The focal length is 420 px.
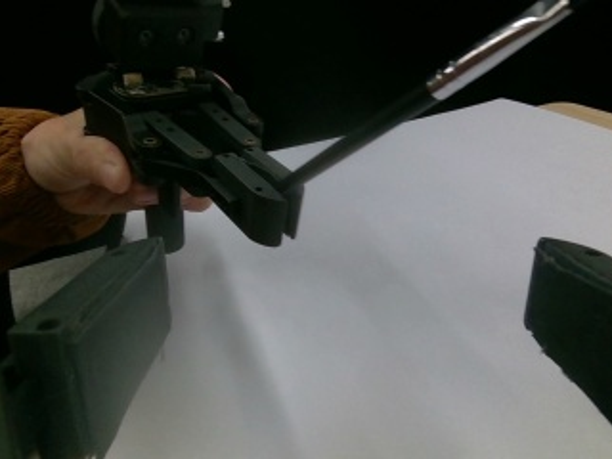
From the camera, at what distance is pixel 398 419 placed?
19.3 cm

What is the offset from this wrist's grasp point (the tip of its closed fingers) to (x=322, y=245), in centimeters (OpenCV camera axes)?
(0.3, 0.6, 21.3)

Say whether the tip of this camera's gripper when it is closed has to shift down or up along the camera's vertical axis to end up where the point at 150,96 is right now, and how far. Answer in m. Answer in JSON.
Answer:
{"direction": "up", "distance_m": 0.069}

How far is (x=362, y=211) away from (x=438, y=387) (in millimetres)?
182

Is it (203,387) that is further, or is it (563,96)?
(563,96)

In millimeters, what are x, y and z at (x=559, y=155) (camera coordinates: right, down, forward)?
(244, -71, 395)

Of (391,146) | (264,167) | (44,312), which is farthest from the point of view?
(391,146)

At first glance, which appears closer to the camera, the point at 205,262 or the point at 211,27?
the point at 211,27

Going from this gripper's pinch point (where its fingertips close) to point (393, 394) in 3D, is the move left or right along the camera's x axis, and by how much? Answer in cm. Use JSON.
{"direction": "right", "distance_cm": 3.3}

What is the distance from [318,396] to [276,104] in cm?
72.8

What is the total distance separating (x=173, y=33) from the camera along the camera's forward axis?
20.1cm

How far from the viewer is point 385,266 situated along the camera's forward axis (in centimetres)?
29.1

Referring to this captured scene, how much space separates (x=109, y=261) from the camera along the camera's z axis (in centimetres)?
8.1

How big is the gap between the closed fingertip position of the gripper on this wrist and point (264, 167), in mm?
70

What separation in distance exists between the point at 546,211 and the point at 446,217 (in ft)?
0.245

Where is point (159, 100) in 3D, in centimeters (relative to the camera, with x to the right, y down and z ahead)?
(-7.0, -6.2, 20.0)

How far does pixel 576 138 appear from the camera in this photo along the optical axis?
1.383ft

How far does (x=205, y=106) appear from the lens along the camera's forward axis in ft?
0.695

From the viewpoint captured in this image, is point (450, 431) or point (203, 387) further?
point (203, 387)

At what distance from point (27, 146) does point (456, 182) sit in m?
0.329

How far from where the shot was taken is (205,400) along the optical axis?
21.7 centimetres

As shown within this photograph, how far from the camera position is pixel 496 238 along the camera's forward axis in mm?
300

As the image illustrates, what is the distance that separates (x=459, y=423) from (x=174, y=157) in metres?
0.173

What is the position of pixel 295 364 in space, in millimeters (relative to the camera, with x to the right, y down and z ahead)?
(-6, 74, 230)

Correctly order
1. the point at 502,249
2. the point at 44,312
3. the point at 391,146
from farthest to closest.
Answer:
the point at 391,146, the point at 502,249, the point at 44,312

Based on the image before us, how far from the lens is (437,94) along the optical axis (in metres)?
0.094

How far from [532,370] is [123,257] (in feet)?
0.664
